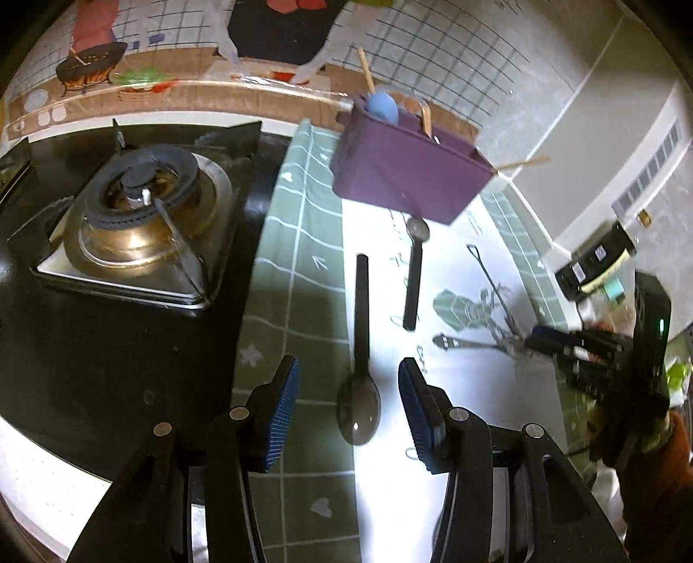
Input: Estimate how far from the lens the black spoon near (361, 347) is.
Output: Approx. 0.200 m.
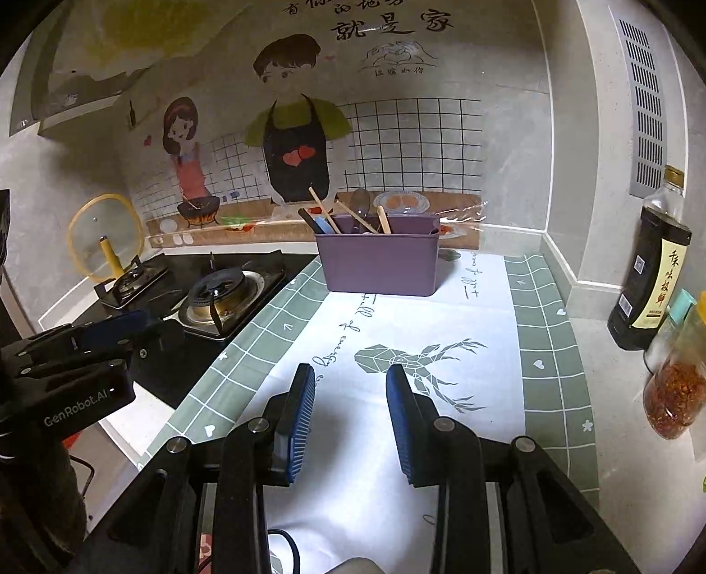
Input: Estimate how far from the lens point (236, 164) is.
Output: Approx. 0.629 m.
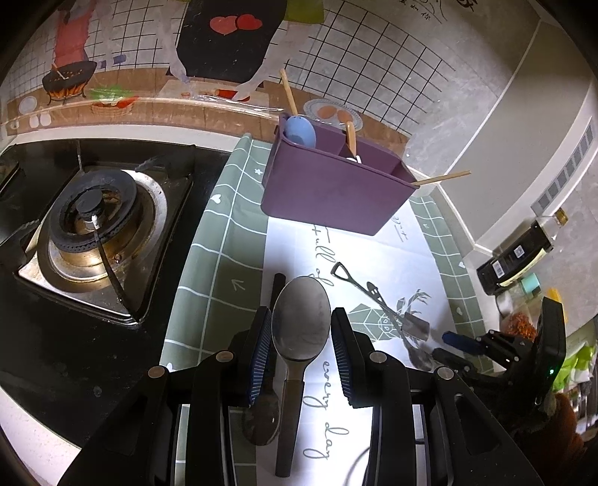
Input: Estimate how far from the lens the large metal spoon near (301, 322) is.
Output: Approx. 0.122 m.
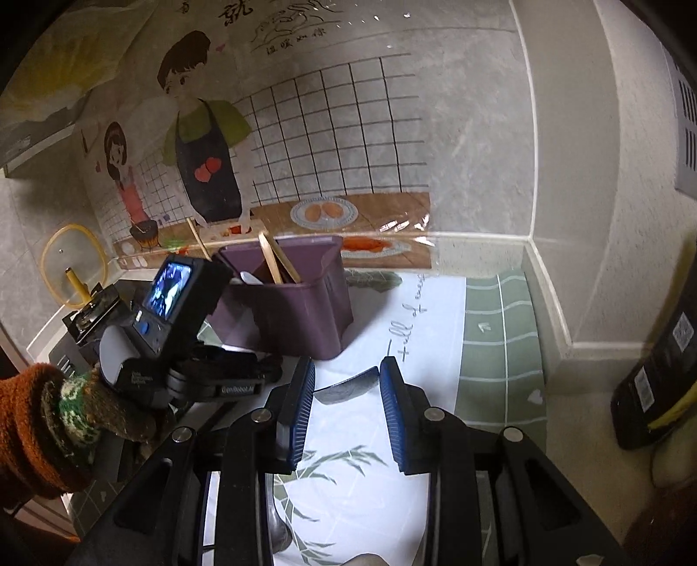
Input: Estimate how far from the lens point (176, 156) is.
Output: Approx. 0.420 m.
